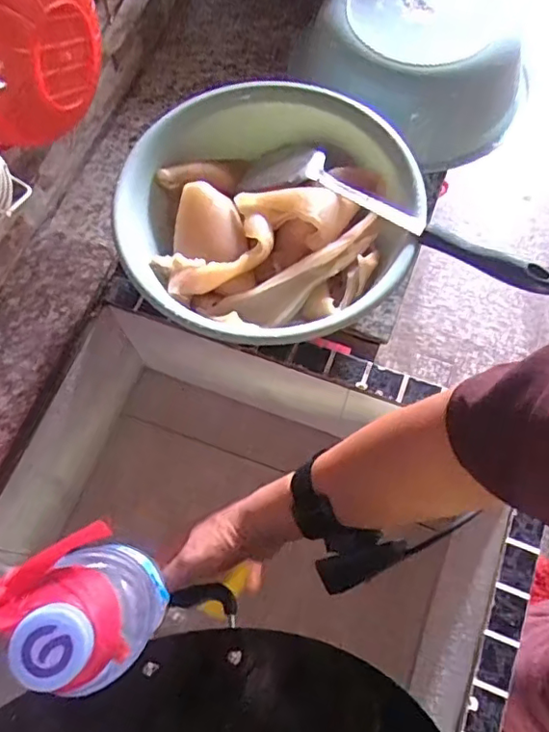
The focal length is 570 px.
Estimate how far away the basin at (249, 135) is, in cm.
60.9
